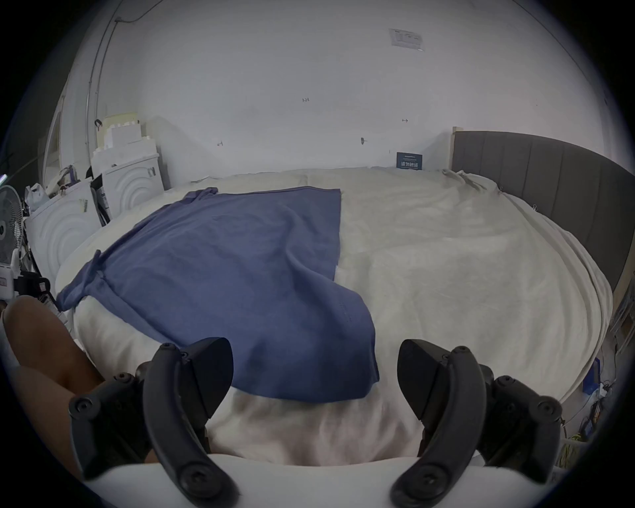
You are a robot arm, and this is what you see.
Operator: Estimate the distance between the camera and point (230, 151). Measure in millimetres.
Robot: 1103 mm
Operator: depth check: point (281, 139) beyond point (215, 355)? True or false?
Robot: true
Operator: How far off is point (402, 330) from whoever took this picture (millimetres)?
Robot: 139 mm
Operator: quick check: point (182, 171) or point (341, 341) closer to cam?
Robot: point (341, 341)
Operator: Estimate the camera's range to point (175, 131). Measure in millimetres.
Robot: 1013 mm
Operator: what is distance between point (215, 355) and point (281, 139)
Measure in millimetres.
Robot: 1247 mm
